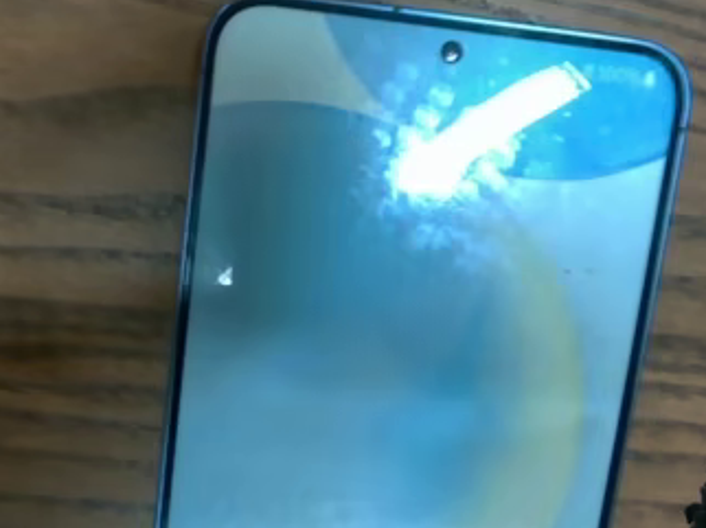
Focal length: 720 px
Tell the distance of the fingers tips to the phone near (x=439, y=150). 0.056m.
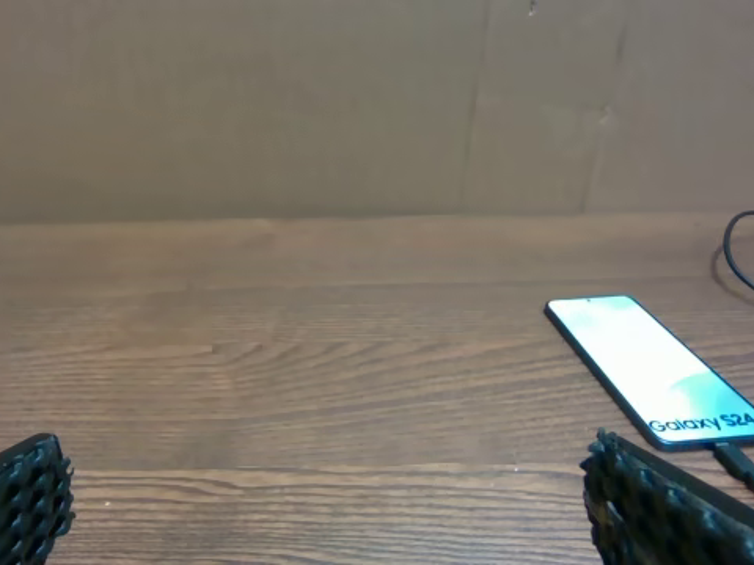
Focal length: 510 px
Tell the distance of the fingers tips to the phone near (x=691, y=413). 0.328m.
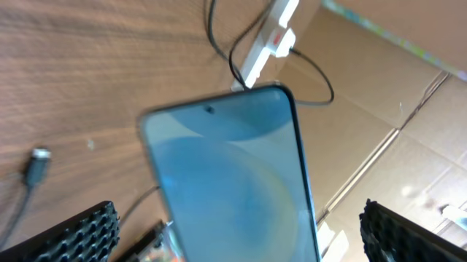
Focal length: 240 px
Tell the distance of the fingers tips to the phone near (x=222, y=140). 0.039m.
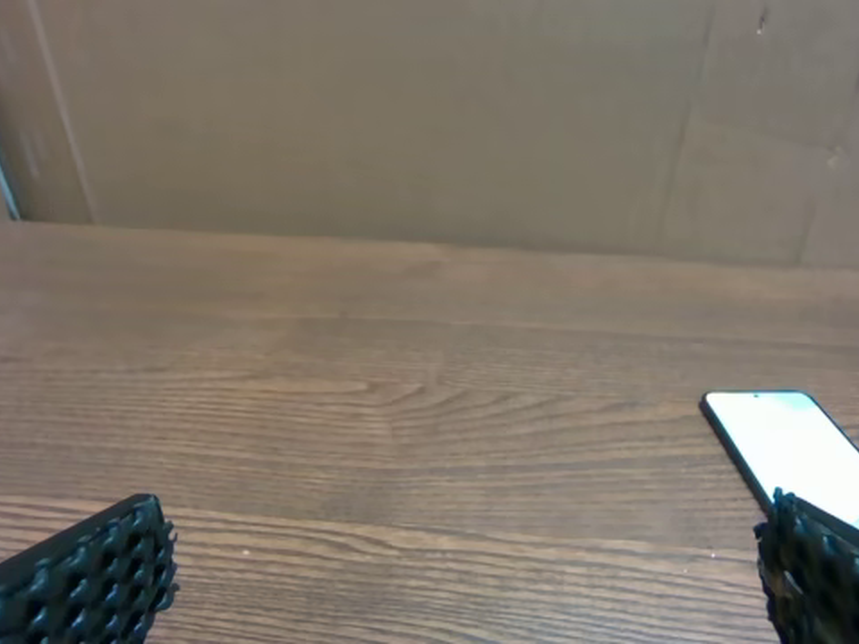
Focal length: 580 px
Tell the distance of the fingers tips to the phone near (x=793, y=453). 0.322m.
